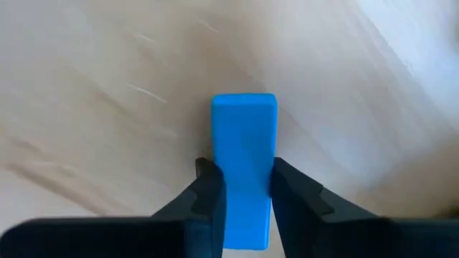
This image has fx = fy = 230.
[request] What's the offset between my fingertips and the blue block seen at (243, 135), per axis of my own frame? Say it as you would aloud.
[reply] left: one centimetre / up: two centimetres / back: two centimetres
